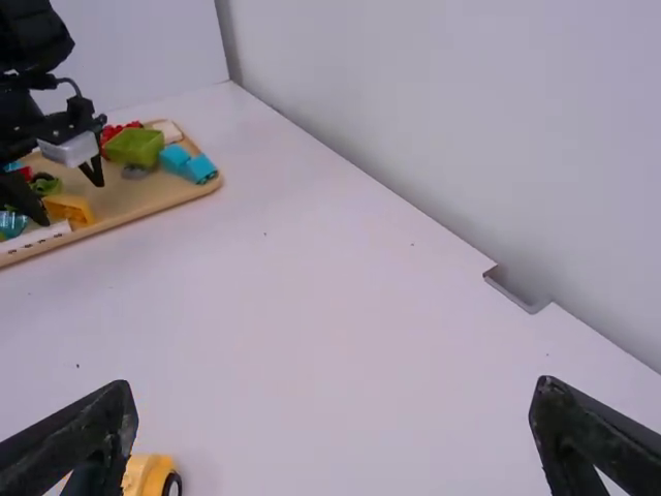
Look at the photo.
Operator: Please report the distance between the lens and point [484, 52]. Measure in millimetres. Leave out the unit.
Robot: 382
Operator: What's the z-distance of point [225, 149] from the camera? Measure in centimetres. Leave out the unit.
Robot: 65.0
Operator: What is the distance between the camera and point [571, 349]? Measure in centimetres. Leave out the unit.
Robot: 35.6
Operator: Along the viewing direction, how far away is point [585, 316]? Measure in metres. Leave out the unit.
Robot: 0.399
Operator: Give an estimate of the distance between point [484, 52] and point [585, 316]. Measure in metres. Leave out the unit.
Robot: 0.276
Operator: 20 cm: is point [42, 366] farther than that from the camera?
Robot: Yes
